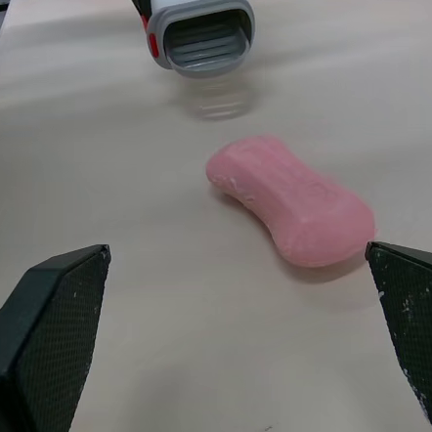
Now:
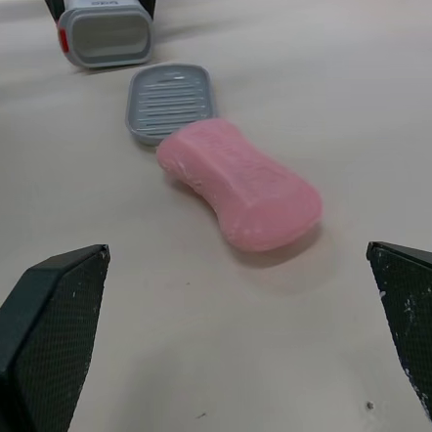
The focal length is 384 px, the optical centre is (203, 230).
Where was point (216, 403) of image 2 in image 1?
[279, 420]
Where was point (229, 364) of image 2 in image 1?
[289, 380]
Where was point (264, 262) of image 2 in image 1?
[317, 278]
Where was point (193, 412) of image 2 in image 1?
[257, 429]
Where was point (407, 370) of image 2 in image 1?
on the gripper
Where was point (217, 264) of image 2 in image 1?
[270, 279]
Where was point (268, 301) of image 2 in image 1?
[324, 318]
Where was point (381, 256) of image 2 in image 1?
on the gripper
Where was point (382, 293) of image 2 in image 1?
on the gripper
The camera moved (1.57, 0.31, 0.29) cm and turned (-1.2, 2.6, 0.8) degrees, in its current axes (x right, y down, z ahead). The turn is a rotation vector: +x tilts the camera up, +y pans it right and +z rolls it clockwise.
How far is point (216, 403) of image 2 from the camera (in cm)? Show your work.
Match in image 1: (279, 420)
Lens distortion: small
Corrected for the turn = (279, 420) rotated by (1.2, -2.6, -0.8) degrees = (263, 408)
Parallax in x = 263 − 216 = 47 px
Pixels from centre = 263 − 203 = 60 px
Depth = (focal length × move right − pixels from centre × move ahead) / parallax = (384 × 1.57 − 60 × 0.29) / 47 = (602.88 − 17.4) / 47 = 585.48 / 47 = 12.5 cm
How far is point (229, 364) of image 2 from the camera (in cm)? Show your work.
Match in image 1: (289, 380)
Lens distortion: small
Corrected for the turn = (289, 380) rotated by (1.2, -2.6, -0.8) degrees = (272, 368)
Parallax in x = 272 − 229 = 43 px
Pixels from centre = 272 − 203 = 69 px
Depth = (focal length × move right − pixels from centre × move ahead) / parallax = (384 × 1.57 − 69 × 0.29) / 43 = (602.88 − 20.01) / 43 = 582.87 / 43 = 13.6 cm
